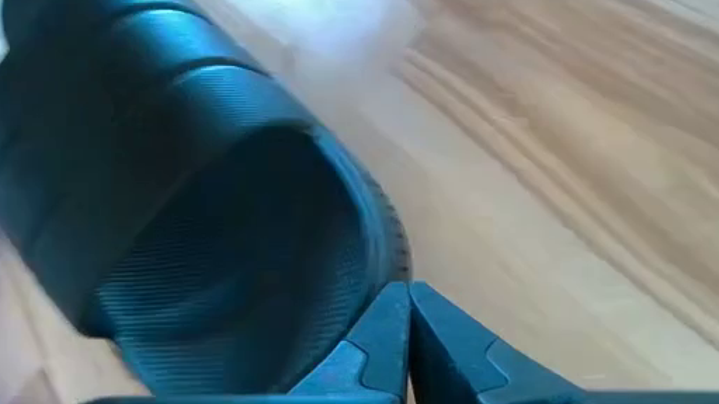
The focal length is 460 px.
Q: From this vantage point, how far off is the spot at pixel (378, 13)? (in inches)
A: 6.8
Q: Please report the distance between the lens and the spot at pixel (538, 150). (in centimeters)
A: 13.1
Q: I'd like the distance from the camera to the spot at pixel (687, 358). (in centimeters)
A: 10.2
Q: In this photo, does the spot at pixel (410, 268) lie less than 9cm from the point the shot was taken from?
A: nope
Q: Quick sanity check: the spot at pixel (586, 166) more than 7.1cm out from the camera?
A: yep
